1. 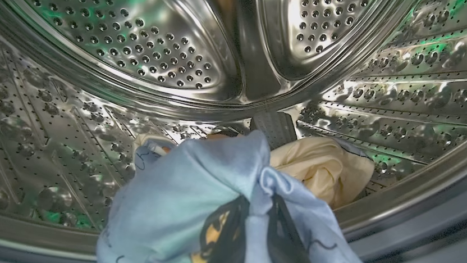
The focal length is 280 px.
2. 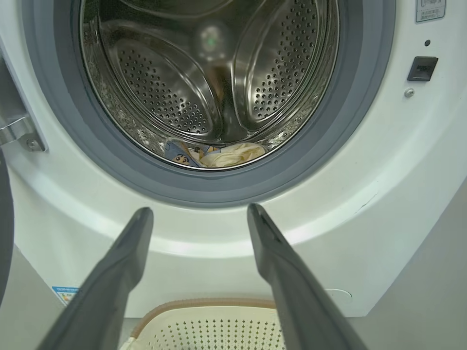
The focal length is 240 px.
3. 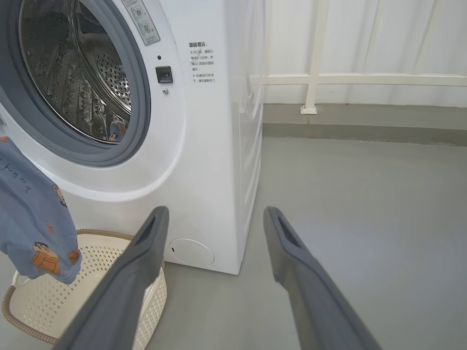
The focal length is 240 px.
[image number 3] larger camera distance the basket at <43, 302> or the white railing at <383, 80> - The white railing
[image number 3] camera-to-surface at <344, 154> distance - 916 millimeters
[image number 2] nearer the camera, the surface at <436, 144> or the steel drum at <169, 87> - The surface at <436, 144>
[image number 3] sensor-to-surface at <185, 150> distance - 350 millimeters
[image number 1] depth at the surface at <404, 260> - 142 millimeters
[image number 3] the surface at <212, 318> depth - 479 millimeters
